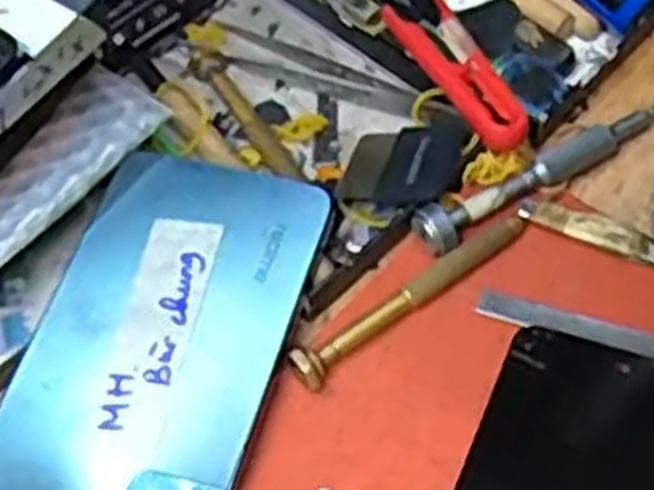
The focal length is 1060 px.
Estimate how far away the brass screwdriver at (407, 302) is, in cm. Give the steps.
Edge pixels: (300, 381), (517, 215)
Physical span across the line of sight ≈ 8.9 cm
Apparent span = √((517 − 300)² + (381 − 215)²) = 273 px
Distance = focal length × physical span / apparent span = 1060 × 8.9 / 273 = 34.6 cm
